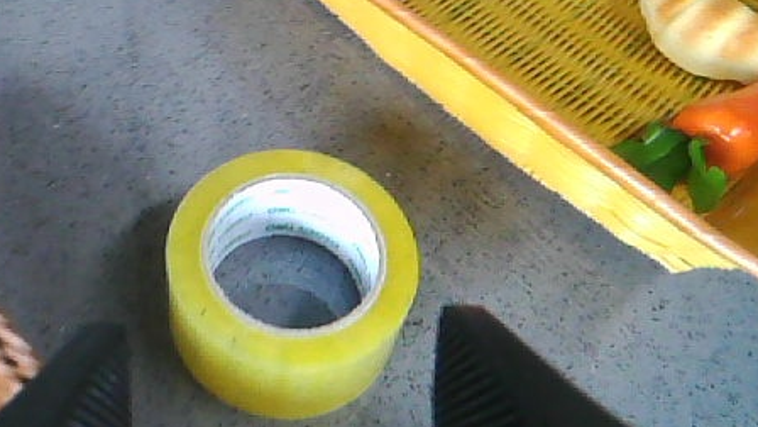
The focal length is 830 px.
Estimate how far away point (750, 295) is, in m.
0.42
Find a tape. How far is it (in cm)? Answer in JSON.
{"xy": [266, 370], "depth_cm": 33.9}
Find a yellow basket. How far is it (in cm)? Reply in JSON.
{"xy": [523, 36], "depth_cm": 51.5}
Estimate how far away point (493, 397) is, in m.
0.10
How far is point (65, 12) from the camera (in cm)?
52.0
